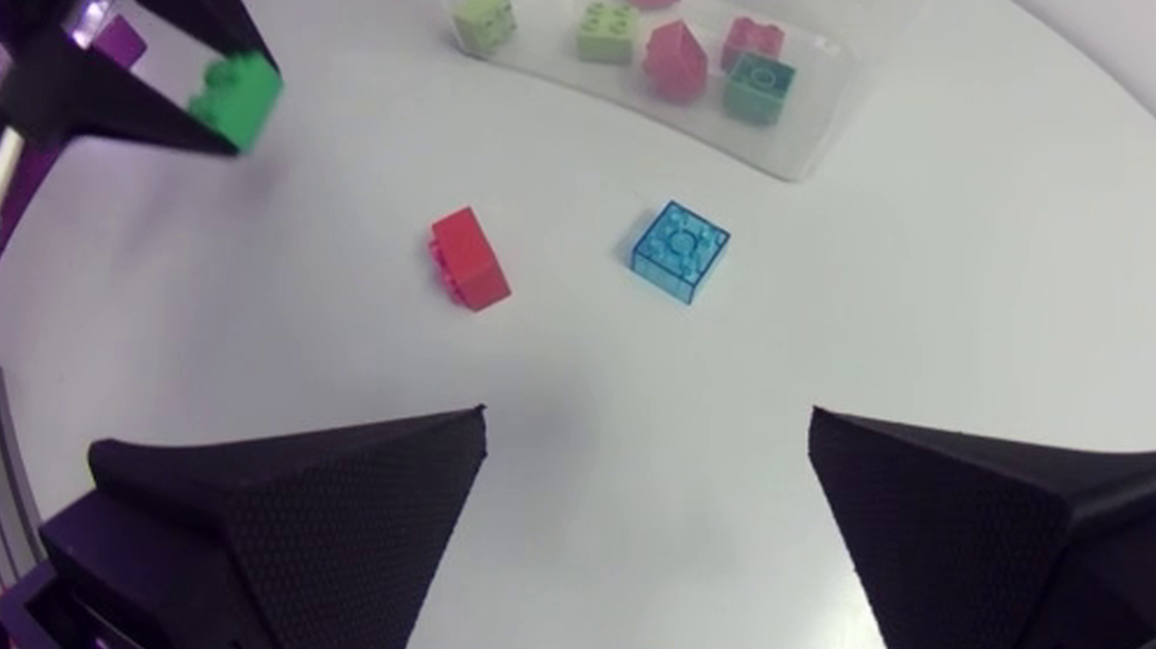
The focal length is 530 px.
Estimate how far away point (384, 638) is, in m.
0.058
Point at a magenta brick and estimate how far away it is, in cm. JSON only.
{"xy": [671, 57], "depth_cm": 22.5}
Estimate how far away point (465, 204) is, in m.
0.250
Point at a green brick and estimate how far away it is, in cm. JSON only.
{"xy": [610, 22], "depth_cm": 22.1}
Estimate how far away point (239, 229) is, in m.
0.237
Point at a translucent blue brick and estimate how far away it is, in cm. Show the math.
Location: (683, 243)
Edge pixels: (647, 231), (709, 269)
Apparent size = √((709 − 647)² + (269 − 231)²) = 73 px
Actual size ≈ 3.1 cm
Depth = focal length × actual size / apparent size = 530 × 3.1 / 73 = 22.5 cm
